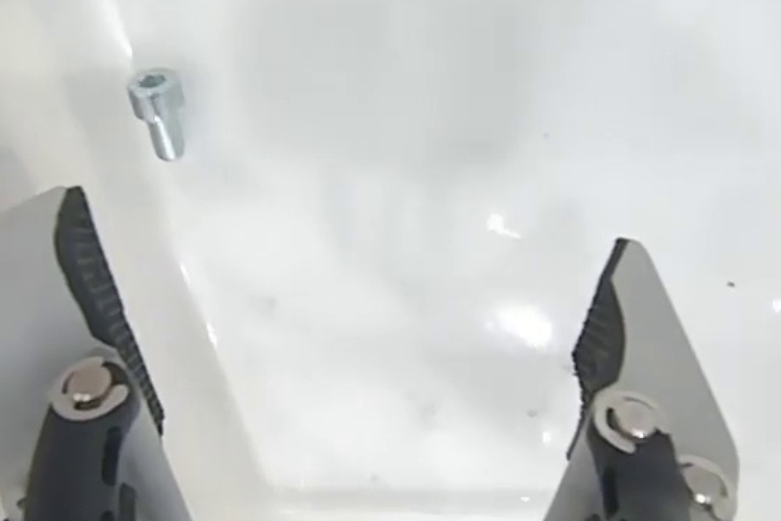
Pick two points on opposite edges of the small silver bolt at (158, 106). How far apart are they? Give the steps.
Actual span ≈ 2.3 cm
Opposite edges: (150, 69), (170, 161)
Apparent span = √((170 − 150)² + (161 − 69)²) = 94 px
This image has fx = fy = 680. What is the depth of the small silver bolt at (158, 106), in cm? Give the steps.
Depth = focal length × actual span / apparent span = 680 × 2.3 / 94 = 16.6 cm
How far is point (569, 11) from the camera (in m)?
0.143
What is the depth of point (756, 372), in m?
0.188
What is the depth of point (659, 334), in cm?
10.6
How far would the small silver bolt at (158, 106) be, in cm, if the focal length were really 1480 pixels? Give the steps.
Depth = focal length × actual span / apparent span = 1480 × 2.3 / 94 = 36.2 cm
